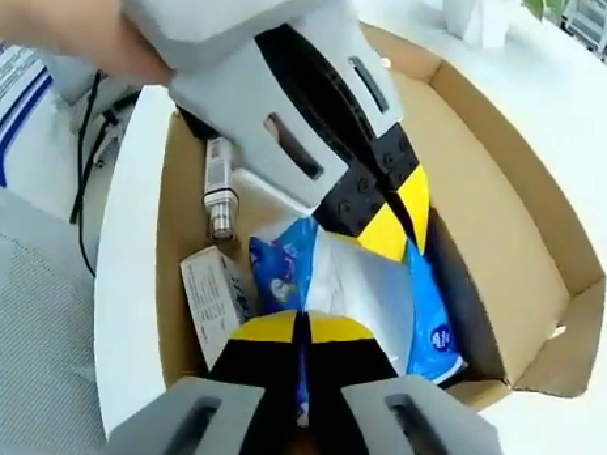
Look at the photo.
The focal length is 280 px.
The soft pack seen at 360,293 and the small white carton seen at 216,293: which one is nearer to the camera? The soft pack.
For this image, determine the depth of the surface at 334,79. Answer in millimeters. 93 mm.
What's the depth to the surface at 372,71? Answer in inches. 3.8 in.
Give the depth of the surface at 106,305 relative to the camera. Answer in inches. 9.1 in.
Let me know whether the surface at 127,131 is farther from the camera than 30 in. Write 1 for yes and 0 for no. 0
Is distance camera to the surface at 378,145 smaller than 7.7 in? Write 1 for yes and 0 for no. 1
